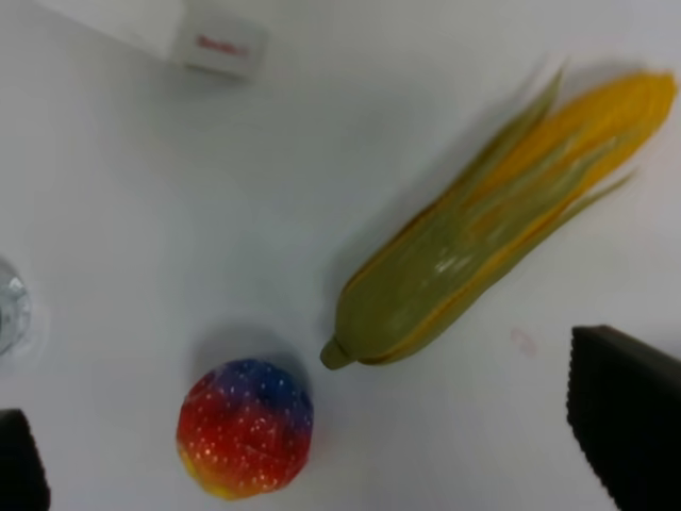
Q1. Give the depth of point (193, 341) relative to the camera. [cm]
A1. 39.2 centimeters.

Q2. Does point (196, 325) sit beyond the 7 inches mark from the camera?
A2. Yes.

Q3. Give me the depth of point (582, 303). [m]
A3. 0.313 meters.

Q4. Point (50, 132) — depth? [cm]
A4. 43.6 centimeters.

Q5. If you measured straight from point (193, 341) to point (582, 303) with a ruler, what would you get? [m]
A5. 0.223 meters.

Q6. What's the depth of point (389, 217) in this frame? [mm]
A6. 345 millimeters.

